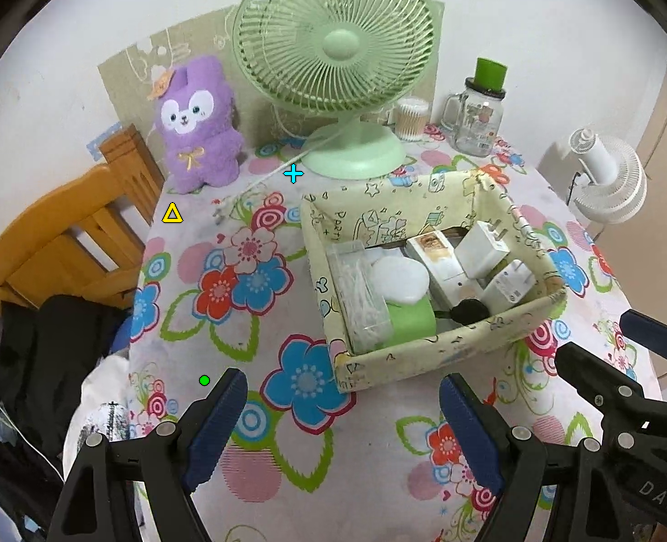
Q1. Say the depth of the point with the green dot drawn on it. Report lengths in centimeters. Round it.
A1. ~24 cm

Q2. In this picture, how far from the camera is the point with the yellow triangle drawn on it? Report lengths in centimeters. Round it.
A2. ~39 cm

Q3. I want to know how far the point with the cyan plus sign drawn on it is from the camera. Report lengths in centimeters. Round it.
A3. ~42 cm

